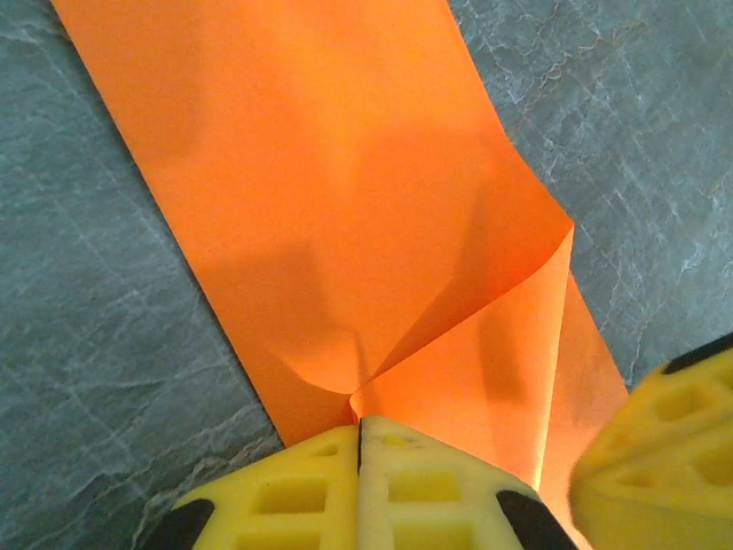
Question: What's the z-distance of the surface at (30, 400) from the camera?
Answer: 70mm or so.

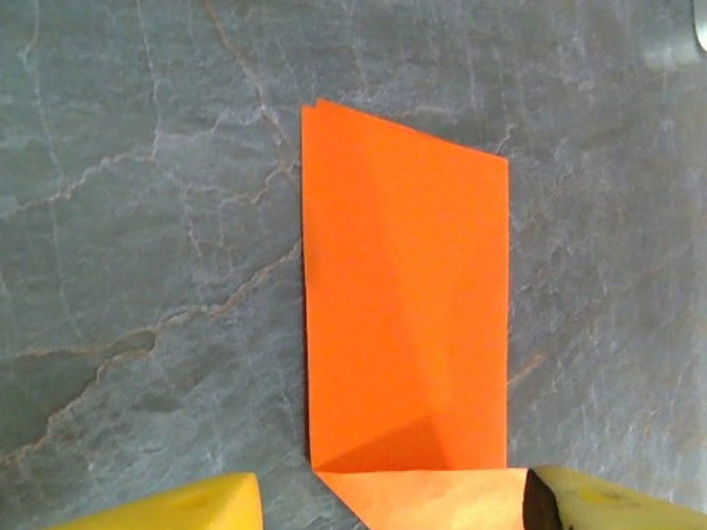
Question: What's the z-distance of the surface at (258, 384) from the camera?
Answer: 135mm or so.

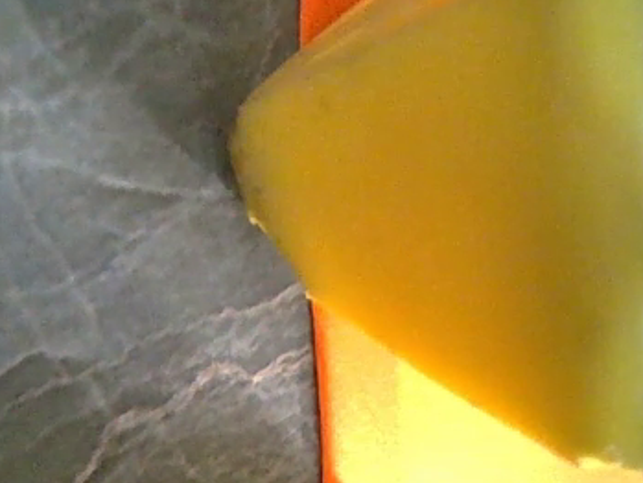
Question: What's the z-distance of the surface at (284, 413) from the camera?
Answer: 74mm or so.

